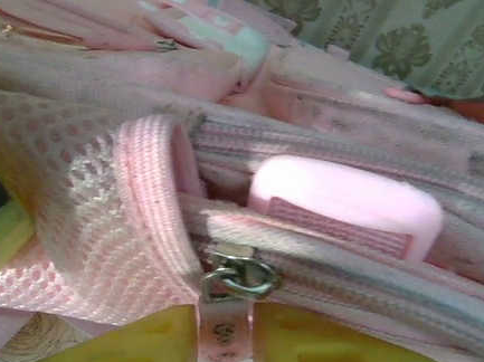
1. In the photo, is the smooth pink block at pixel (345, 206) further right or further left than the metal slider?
Right.
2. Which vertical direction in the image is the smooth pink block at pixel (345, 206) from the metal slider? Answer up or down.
Up.
